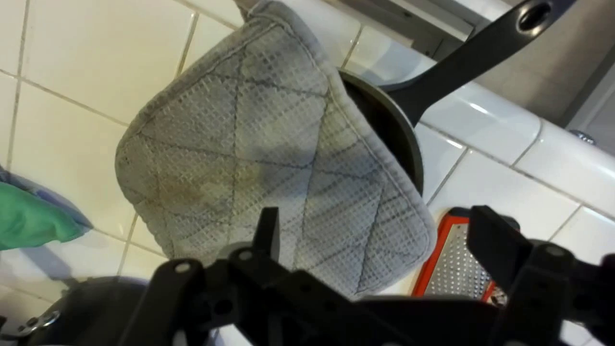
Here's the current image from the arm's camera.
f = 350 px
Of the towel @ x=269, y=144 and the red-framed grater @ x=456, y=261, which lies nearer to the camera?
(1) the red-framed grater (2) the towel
2
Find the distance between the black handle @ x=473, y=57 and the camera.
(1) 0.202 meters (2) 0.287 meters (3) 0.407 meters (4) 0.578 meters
1
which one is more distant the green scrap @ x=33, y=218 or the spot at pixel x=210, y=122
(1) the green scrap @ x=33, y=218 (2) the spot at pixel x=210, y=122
1
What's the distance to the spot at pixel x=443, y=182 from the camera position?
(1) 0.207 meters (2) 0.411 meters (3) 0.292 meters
3
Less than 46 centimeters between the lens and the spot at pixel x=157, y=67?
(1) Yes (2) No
1
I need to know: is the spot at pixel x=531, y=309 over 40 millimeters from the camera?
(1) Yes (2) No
1
